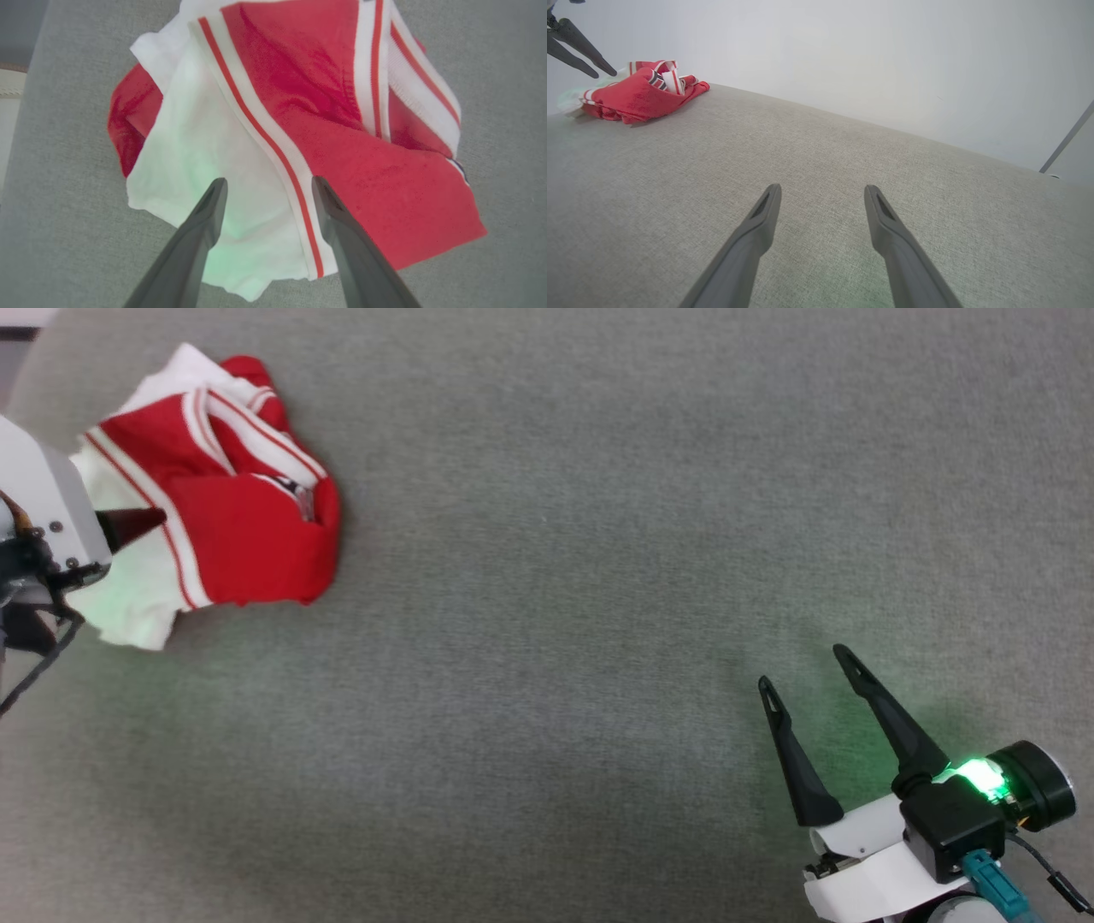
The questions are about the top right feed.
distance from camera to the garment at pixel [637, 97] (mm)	272
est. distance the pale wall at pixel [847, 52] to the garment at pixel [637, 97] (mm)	423
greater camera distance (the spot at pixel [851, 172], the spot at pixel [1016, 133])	spot at pixel [1016, 133]
